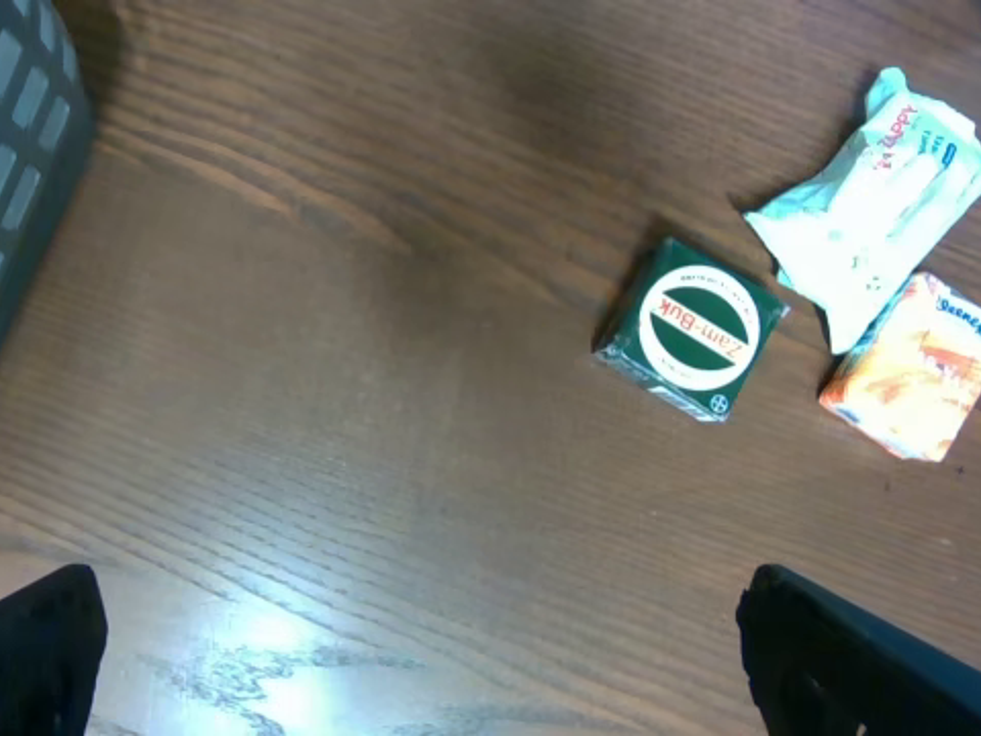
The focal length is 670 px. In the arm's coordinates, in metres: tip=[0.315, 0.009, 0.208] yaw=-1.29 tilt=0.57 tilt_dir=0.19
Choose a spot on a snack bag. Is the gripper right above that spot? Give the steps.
Snack bag: at (849, 232)
Going straight down, the gripper lands at: (384, 491)
Error right in the image ~ 0.210 m
Error up in the image ~ 0.122 m
Image right, in the arm's axes = (cos(yaw), sin(yaw)) = (cos(-1.29), sin(-1.29)) = (0.277, -0.961)
Image up, in the arm's axes = (-sin(yaw), cos(yaw)) = (0.961, 0.277)
Move = error right * image right + error up * image up = 0.210 * (0.277, -0.961) + 0.122 * (0.961, 0.277) = (0.175, -0.168) m
New position = tip + move = (0.315, 0.009) + (0.175, -0.168) = (0.490, -0.159) m
Length of the move = sqrt(0.175**2 + (-0.168)**2) = 0.243 m
Lined up (within 0.02 m)? 0.243 >= 0.02, so no
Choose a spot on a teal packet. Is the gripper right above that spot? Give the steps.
Teal packet: at (685, 340)
Going straight down, the gripper lands at: (384, 491)
Error right in the image ~ 0.133 m
Error up in the image ~ 0.070 m
Image right, in the arm's axes = (cos(yaw), sin(yaw)) = (cos(-1.29), sin(-1.29)) = (0.277, -0.961)
Image up, in the arm's axes = (-sin(yaw), cos(yaw)) = (0.961, 0.277)
Move = error right * image right + error up * image up = 0.133 * (0.277, -0.961) + 0.070 * (0.961, 0.277) = (0.104, -0.108) m
New position = tip + move = (0.315, 0.009) + (0.104, -0.108) = (0.419, -0.099) m
Length of the move = sqrt(0.104**2 + (-0.108)**2) = 0.150 m
Lined up (within 0.02 m)? 0.150 >= 0.02, so no
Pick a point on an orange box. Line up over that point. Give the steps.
Orange box: at (912, 377)
Going straight down, the gripper lands at: (384, 491)
Error right in the image ~ 0.236 m
Error up in the image ~ 0.055 m
Image right, in the arm's axes = (cos(yaw), sin(yaw)) = (cos(-1.29), sin(-1.29)) = (0.277, -0.961)
Image up, in the arm's axes = (-sin(yaw), cos(yaw)) = (0.961, 0.277)
Move = error right * image right + error up * image up = 0.236 * (0.277, -0.961) + 0.055 * (0.961, 0.277) = (0.118, -0.212) m
New position = tip + move = (0.315, 0.009) + (0.118, -0.212) = (0.433, -0.203) m
Length of the move = sqrt(0.118**2 + (-0.212)**2) = 0.243 m
Lined up to begin with (within 0.02 m)? 0.243 >= 0.02, so no
